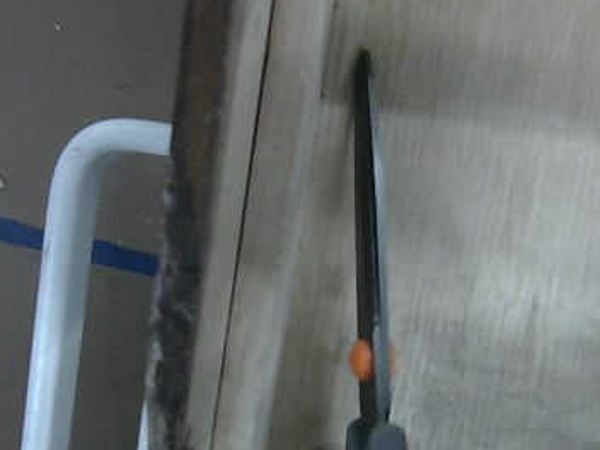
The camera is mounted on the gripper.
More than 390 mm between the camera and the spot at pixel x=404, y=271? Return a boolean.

false

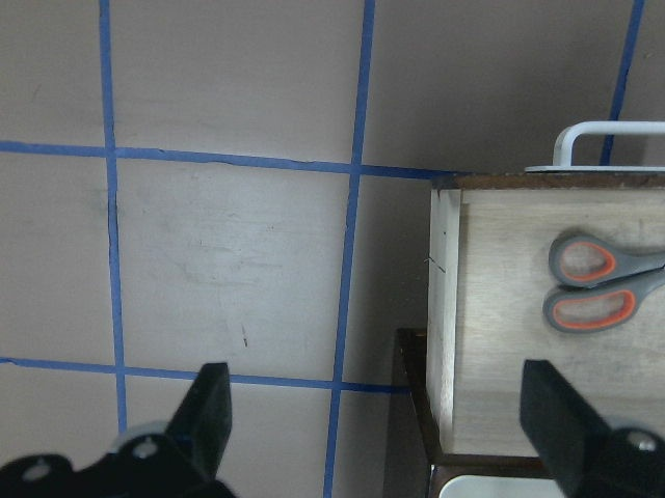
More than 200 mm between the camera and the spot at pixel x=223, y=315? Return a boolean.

true

